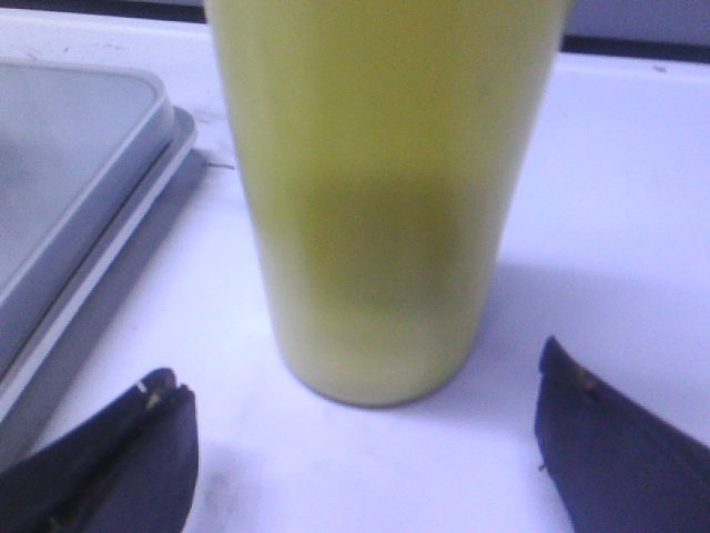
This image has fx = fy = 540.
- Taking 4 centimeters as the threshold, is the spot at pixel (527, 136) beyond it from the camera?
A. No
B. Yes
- B.
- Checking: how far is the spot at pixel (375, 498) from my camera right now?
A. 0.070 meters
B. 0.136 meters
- B.
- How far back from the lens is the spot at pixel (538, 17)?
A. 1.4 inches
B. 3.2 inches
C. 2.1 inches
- B.
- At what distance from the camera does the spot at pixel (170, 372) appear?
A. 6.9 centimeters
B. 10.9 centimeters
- B.
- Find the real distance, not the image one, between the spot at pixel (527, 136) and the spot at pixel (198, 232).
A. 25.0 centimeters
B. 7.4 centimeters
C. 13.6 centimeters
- C.
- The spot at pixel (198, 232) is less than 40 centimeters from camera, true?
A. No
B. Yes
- B.
